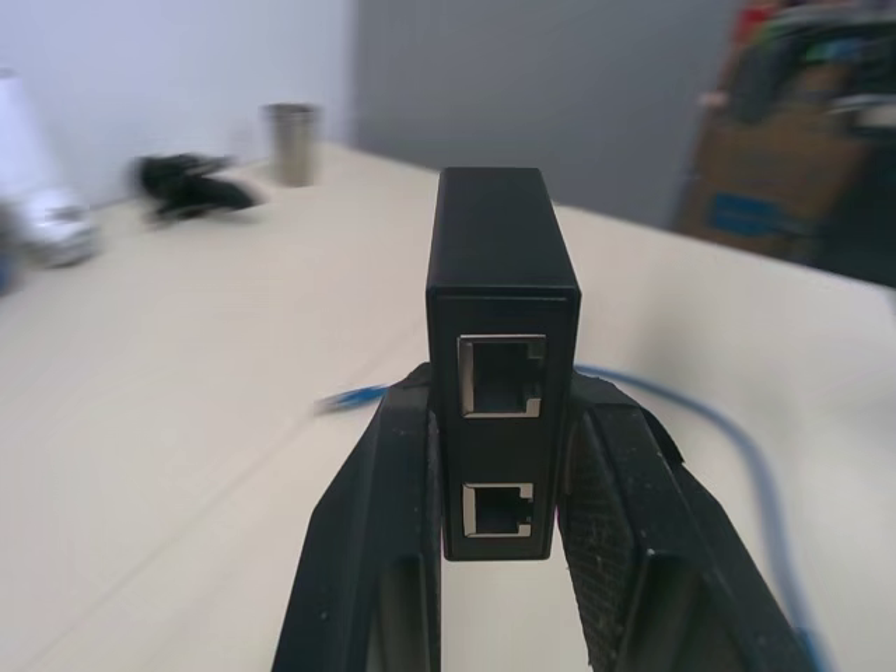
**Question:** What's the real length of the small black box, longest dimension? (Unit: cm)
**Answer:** 7.3

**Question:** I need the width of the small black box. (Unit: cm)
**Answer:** 2.0

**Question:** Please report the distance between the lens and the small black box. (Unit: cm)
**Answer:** 7.2

